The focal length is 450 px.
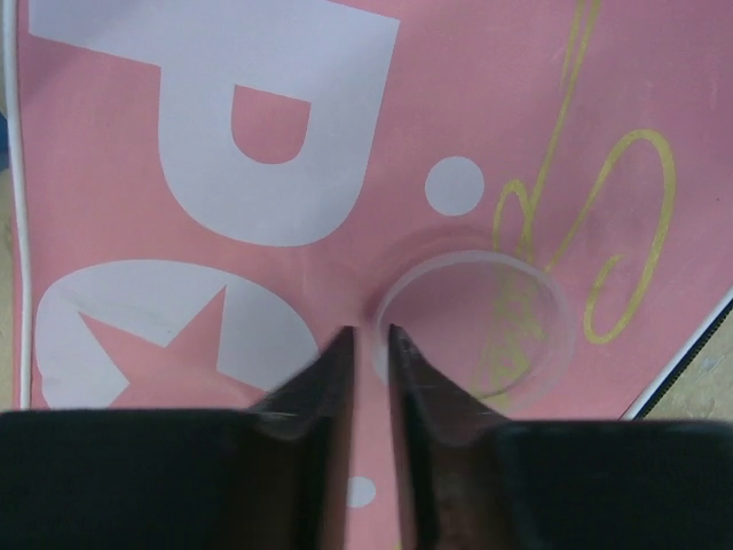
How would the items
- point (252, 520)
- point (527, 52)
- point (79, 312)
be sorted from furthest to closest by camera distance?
point (79, 312), point (527, 52), point (252, 520)

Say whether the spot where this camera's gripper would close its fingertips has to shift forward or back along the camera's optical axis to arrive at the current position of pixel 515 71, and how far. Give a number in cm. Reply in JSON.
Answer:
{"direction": "back", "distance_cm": 1.8}

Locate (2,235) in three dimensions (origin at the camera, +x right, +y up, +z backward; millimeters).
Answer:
(-141, 18, -168)

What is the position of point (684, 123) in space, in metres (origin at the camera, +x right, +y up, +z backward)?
(0.091, 0.047, -0.131)

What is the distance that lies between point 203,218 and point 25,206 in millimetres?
58

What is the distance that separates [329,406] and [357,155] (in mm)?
85

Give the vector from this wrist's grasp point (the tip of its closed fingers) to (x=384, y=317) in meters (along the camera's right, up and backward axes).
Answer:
(0.004, 0.005, -0.009)

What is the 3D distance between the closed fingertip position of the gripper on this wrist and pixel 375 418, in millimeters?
41

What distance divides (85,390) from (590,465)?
0.182m

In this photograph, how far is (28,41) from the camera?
0.126 m

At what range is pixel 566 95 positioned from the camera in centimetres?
13.2

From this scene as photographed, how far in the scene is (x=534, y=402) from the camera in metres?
0.166

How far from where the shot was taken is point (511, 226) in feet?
0.480

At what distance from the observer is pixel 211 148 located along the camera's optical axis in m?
0.136

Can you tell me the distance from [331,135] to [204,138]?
3.8 centimetres

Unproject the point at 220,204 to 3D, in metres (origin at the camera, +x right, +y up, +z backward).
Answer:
(-0.049, 0.024, -0.142)

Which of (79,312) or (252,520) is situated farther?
(79,312)

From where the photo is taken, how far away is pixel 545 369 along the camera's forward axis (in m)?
0.162

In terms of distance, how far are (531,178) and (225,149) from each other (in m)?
0.095

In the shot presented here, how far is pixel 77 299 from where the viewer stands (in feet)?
0.498

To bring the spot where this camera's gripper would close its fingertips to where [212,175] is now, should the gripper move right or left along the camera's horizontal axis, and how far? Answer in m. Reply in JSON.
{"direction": "left", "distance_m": 0.049}

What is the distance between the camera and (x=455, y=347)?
0.531 feet

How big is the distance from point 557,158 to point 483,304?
0.052 m

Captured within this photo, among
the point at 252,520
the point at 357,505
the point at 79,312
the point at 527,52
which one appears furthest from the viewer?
the point at 357,505

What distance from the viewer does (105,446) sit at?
0.032m

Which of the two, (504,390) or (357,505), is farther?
(357,505)

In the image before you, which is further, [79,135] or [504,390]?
[504,390]
